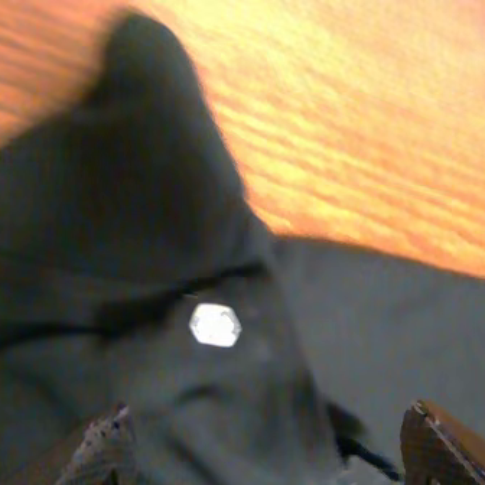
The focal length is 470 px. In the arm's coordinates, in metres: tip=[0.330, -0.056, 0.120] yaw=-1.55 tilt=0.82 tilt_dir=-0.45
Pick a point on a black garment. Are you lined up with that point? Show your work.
Black garment: pixel (25, 280)
Where the gripper would land if lowered vertically: (142, 400)
Error right in the picture ≈ -0.052 m
Error up in the picture ≈ 0.048 m
Picture right, in the arm's axes = (cos(yaw), sin(yaw)) = (cos(-1.55), sin(-1.55)) = (0.021, -1.000)
Picture up, in the arm's axes = (-sin(yaw), cos(yaw)) = (1.000, 0.021)
Move = error right × picture right + error up × picture up = -0.052 × (0.021, -1.000) + 0.048 × (1.000, 0.021) = (0.047, 0.053) m
Goal = tip + move = (0.330, -0.056) + (0.047, 0.053) = (0.377, -0.003) m
Length of the move = √(0.047² + 0.053²) = 0.071 m
Lined up (within 0.02 m)? 0.071 ≥ 0.02, so no
